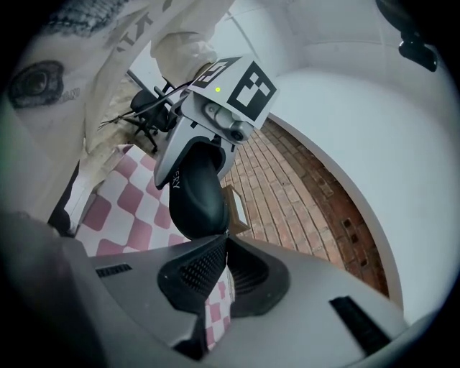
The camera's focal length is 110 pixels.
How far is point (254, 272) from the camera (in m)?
0.061
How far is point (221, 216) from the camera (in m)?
0.111
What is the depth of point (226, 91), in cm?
8.7
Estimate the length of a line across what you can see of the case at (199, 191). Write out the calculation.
True size ~ 6.3 cm
Edges: (170, 200), (220, 185)
Size in pixels = sqrt((220 - 170)**2 + (200 - 185)**2) = 52 px
